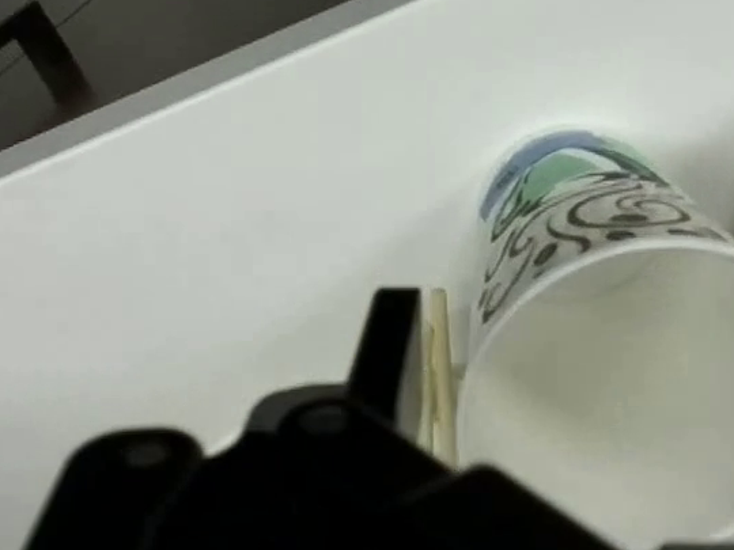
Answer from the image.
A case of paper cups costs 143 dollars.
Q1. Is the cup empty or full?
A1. The cup looks empty.

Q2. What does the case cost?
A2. 143 dollars

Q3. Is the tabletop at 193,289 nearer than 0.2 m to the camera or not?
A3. no

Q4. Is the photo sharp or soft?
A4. Somewhat soft and blurry

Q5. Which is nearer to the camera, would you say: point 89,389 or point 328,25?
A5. point 328,25

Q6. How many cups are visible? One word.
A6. One

